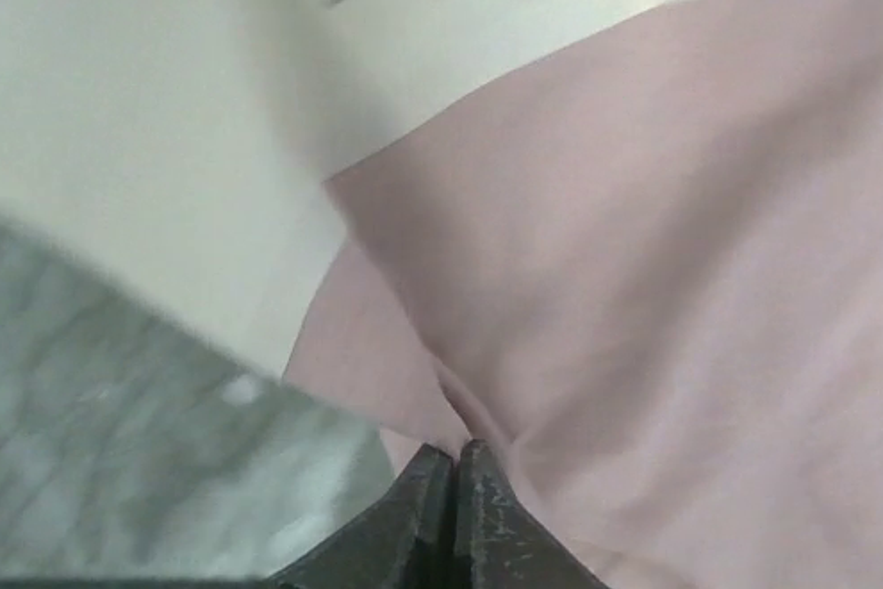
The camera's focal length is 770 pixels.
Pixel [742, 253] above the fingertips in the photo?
yes
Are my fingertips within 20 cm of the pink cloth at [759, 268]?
yes
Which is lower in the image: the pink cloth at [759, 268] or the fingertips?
the fingertips
